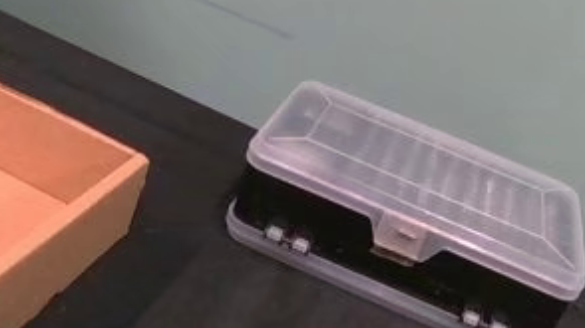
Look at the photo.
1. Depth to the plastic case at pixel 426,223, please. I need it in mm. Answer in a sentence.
From the lens, the plastic case at pixel 426,223 is about 327 millimetres away.
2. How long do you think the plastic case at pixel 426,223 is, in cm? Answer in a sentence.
The length of the plastic case at pixel 426,223 is about 14.8 centimetres.
